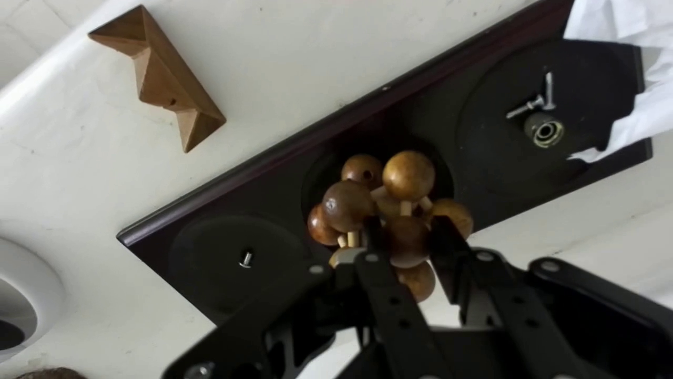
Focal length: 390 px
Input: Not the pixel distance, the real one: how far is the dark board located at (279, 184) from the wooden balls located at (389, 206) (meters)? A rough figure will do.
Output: 0.07
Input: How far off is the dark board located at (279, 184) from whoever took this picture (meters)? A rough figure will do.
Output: 0.22
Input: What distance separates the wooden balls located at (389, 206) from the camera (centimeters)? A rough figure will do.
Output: 18
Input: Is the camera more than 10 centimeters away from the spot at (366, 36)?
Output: yes
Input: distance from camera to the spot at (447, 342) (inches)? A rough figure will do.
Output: 4
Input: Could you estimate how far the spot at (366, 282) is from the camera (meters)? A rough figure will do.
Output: 0.11
